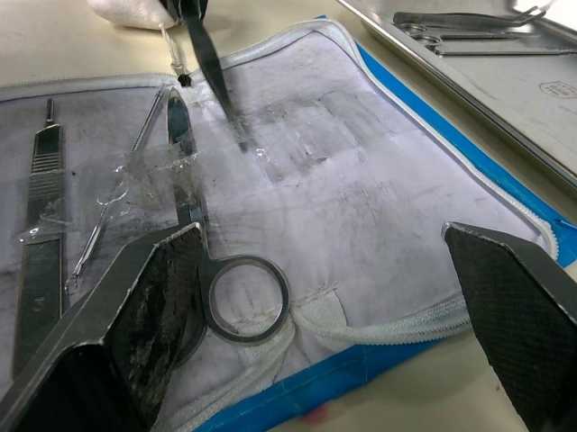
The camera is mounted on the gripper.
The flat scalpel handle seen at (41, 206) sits 4.3 inches from the camera.
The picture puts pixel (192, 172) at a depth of 4.9 inches.
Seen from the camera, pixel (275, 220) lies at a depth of 4.6 inches.
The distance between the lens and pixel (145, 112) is 5.8 inches.
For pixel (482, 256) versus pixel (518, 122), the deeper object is pixel (518, 122).
